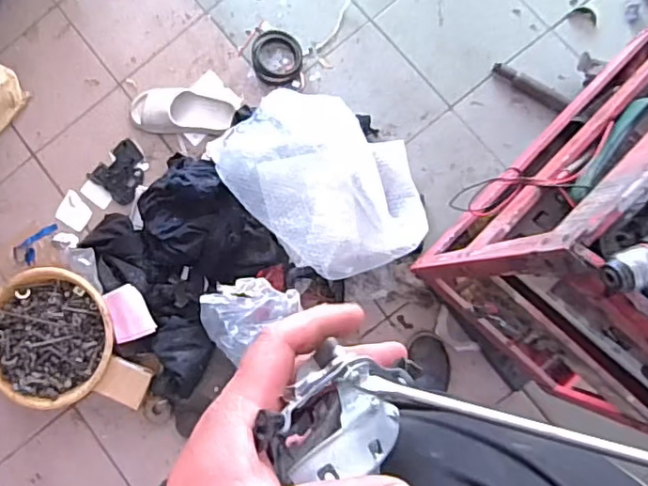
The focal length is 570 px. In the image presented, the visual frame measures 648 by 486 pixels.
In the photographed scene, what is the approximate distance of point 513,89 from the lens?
146.0 cm

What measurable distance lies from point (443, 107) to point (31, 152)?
3.505 ft

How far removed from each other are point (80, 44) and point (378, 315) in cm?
105.2

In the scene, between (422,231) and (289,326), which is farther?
(422,231)

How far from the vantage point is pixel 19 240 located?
1.364 meters

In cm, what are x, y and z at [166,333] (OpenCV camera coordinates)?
(-38.1, 21.7, 132.2)

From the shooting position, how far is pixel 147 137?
1.412 m

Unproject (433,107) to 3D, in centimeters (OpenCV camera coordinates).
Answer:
(25.5, -33.4, 145.9)

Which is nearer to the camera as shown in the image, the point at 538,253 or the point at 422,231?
the point at 538,253

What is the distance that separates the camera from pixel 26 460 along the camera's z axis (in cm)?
133.5

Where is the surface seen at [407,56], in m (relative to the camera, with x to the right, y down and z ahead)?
(0.195, -0.463, 1.461)

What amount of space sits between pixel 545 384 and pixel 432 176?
52.4 cm

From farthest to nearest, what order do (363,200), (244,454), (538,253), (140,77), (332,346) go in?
(140,77), (363,200), (538,253), (332,346), (244,454)

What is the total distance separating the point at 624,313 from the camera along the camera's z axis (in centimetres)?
66.0

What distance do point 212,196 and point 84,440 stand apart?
702 millimetres

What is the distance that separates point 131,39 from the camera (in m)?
1.430

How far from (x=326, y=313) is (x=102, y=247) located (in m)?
1.129

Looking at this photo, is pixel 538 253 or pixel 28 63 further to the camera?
pixel 28 63

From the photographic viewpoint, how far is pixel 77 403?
1.343m

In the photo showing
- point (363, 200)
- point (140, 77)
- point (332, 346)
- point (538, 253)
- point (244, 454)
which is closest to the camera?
point (244, 454)

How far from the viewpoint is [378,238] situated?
1.316 metres

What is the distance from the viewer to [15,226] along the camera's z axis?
4.494 feet

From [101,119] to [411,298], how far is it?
35.95 inches
